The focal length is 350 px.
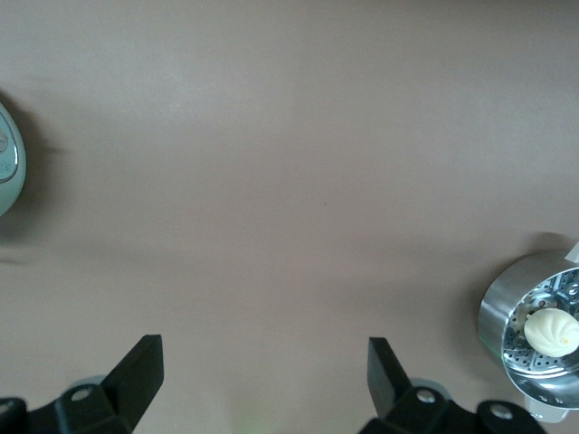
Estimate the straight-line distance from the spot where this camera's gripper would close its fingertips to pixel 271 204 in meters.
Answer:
0.42

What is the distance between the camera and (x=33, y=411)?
107 mm

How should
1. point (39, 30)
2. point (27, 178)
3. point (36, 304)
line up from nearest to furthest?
1. point (39, 30)
2. point (27, 178)
3. point (36, 304)

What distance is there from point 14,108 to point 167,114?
0.25 metres

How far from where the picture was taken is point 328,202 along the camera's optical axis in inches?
22.38

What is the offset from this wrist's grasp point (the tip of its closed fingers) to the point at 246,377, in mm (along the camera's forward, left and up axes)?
(475, 72, -232)

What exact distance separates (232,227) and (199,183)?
88mm

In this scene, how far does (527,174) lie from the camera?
0.55 metres

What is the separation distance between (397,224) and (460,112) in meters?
0.20

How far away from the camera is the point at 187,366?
639 millimetres

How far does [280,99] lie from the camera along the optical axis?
0.54 metres

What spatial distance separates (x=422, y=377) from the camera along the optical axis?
62.8 centimetres

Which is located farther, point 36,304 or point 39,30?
point 36,304

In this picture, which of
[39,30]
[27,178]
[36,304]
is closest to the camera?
[39,30]

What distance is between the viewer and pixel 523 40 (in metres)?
0.51

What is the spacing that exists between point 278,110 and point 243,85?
0.07 meters

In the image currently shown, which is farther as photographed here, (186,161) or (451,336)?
(451,336)

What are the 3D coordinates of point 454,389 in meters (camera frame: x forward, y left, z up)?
(0.631, -0.296, -0.311)

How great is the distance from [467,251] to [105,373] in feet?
2.25

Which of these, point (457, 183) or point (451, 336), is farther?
point (451, 336)

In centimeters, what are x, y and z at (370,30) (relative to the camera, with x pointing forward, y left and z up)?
(51.5, -11.6, 27.9)

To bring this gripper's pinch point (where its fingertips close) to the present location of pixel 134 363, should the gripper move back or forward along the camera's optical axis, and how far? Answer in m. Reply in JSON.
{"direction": "back", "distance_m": 0.040}

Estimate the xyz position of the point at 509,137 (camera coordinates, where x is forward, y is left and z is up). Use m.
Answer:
(0.539, -0.339, 0.125)

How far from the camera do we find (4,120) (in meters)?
0.51

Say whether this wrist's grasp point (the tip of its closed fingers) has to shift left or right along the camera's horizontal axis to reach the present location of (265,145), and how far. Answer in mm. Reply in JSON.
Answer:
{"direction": "left", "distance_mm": 31}

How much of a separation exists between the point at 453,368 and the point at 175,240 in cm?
53.9

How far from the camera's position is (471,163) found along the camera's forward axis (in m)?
0.55
